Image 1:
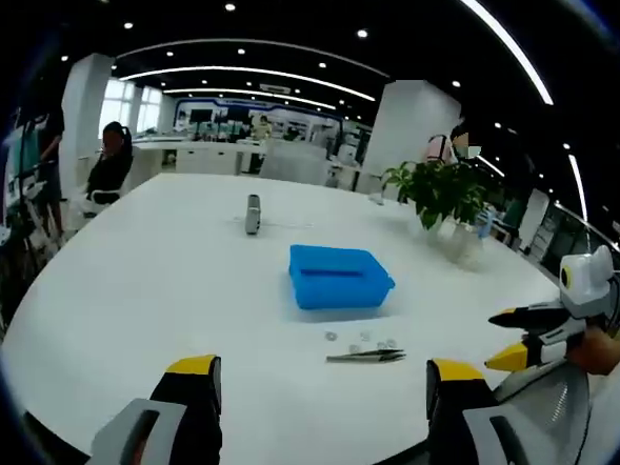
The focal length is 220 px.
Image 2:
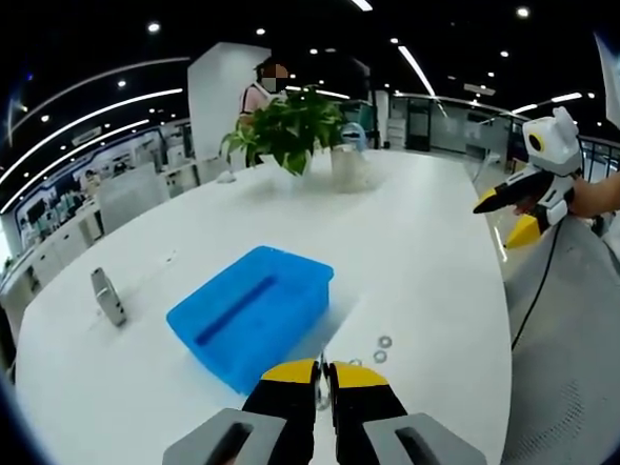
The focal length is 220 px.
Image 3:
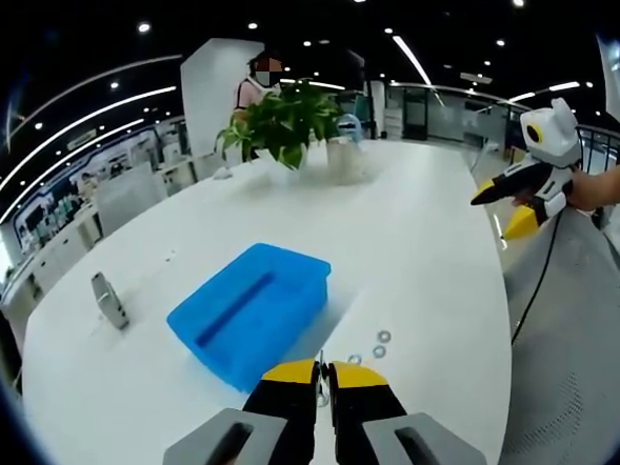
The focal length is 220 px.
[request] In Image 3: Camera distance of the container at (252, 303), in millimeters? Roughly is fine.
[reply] I'd estimate 279 millimeters.
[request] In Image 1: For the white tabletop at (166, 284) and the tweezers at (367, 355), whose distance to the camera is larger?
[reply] the white tabletop
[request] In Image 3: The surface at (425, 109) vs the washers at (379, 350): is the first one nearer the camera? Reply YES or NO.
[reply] NO
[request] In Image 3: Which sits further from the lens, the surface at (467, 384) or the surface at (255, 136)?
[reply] The surface at (255, 136) is further.
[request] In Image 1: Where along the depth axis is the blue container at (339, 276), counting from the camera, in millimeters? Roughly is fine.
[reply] Around 444 millimeters.
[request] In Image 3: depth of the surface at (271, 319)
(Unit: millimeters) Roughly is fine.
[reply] Estimated at 255 millimeters.
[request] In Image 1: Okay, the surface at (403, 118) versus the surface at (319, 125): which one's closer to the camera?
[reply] Should be the surface at (403, 118).
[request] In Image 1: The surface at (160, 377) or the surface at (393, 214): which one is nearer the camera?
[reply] the surface at (160, 377)
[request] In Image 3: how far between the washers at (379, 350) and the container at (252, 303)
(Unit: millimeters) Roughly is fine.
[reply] Best guess: 173 millimeters.
